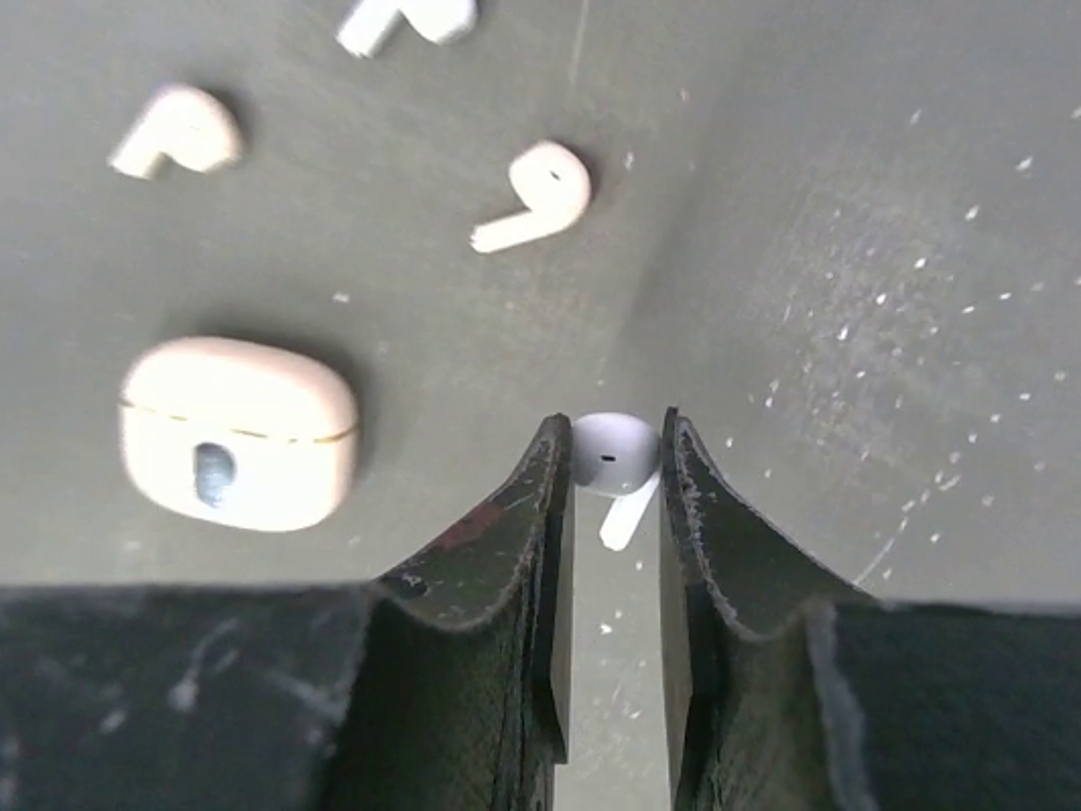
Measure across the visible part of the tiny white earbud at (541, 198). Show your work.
Physical size ~ 2.5 cm
Edge pixels: (515, 245), (569, 151)
Apparent size = sqrt((569 - 515)**2 + (245 - 151)**2) = 108 px
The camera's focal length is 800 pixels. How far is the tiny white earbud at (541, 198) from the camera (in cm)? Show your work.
Depth = focal length * physical size / apparent size = 800 * 2.5 / 108 = 18.5 cm
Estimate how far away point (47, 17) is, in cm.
18.1
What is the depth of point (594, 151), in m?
0.18
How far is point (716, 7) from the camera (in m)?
0.17
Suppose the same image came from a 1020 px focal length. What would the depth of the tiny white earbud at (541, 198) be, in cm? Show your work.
Depth = focal length * physical size / apparent size = 1020 * 2.5 / 108 = 23.6 cm
